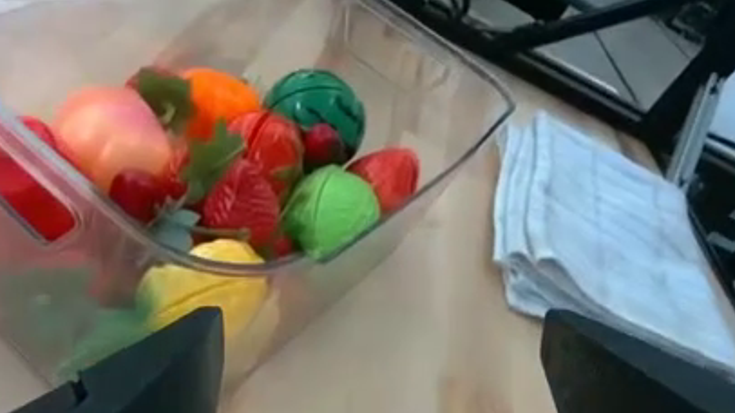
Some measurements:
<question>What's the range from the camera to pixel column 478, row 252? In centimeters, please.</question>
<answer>Approximately 31.6 centimeters.</answer>
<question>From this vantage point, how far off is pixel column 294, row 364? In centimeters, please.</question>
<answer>Its depth is about 22.1 centimeters.</answer>
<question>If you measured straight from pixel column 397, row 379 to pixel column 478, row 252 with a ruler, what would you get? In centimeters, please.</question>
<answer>Looks like 10.3 centimeters.</answer>
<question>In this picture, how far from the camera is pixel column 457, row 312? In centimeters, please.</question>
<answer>Its depth is about 27.7 centimeters.</answer>
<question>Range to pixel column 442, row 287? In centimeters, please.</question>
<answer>It's about 28.6 centimeters away.</answer>
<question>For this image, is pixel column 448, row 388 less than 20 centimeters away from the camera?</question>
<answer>No</answer>
